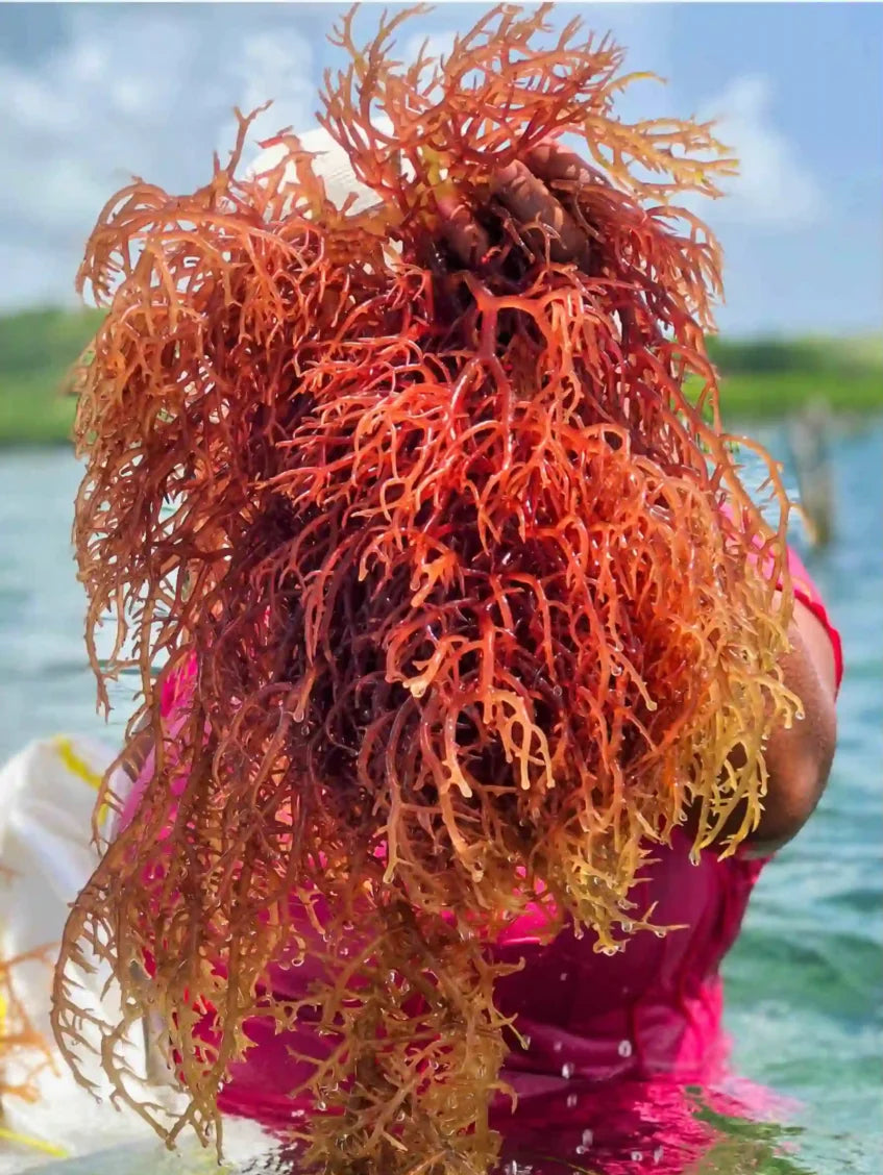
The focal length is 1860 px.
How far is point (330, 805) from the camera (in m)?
1.35
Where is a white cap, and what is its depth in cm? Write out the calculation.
Position in the image: (322, 166)
Endpoints: (267, 147), (376, 194)
Apparent size = √((376 - 267)² + (194 - 147)²) = 119 px
Physical size ≈ 10.8 cm
Depth = focal length · physical size / apparent size = 1860 · 10.8 / 119 = 168.8 cm
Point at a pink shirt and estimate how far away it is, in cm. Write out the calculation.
Position in the image: (577, 1003)
Endpoints: (223, 1109), (735, 939)
Apparent size = √((735 - 223)² + (1109 - 939)²) = 539 px
Physical size ≈ 54.0 cm
Depth = focal length · physical size / apparent size = 1860 · 54.0 / 539 = 186.3 cm
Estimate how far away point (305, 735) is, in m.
1.34
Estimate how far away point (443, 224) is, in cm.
134.5
